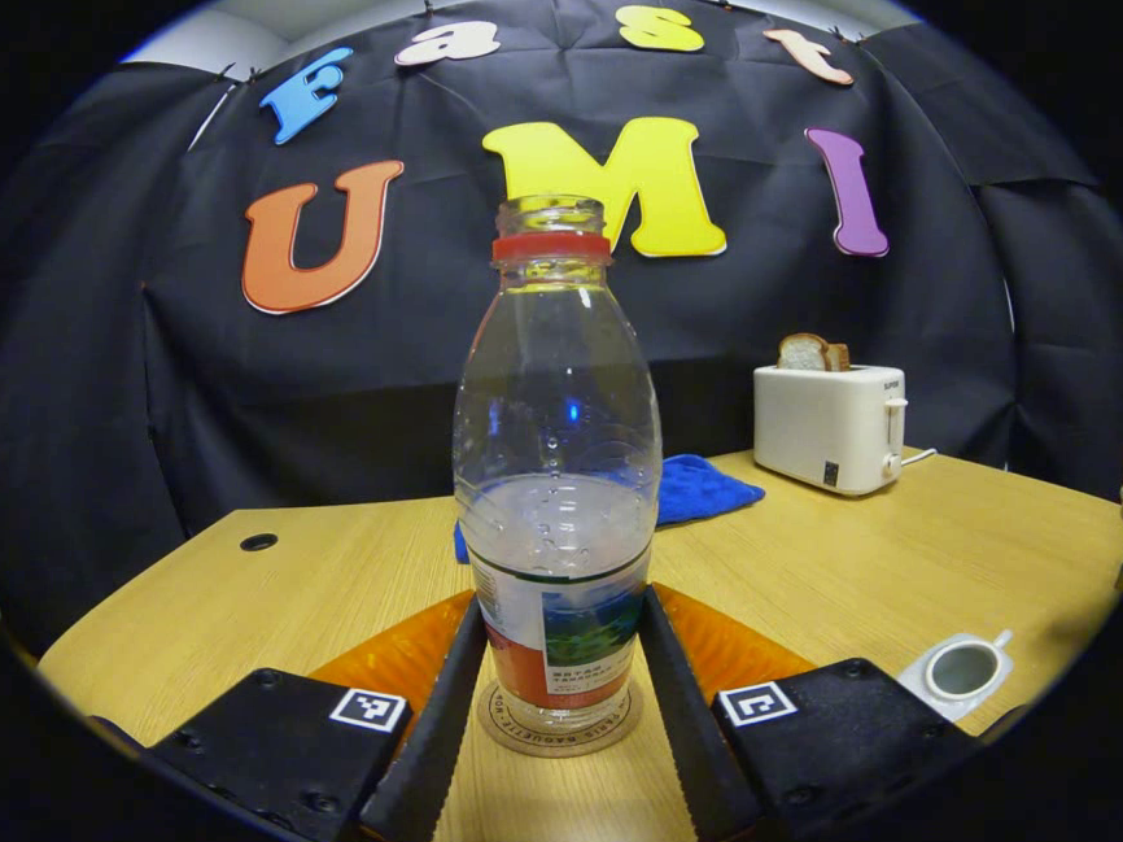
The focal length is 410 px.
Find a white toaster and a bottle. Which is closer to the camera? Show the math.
White toaster: at (825, 413), depth: about 39.6 cm
Bottle: at (554, 410), depth: about 8.9 cm
Comparison: 8.9 < 39.6
Answer: bottle
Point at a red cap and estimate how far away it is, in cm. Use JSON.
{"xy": [543, 241], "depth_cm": 8.5}
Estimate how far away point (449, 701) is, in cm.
7.5
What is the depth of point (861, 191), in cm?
52.5
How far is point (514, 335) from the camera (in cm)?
9.1
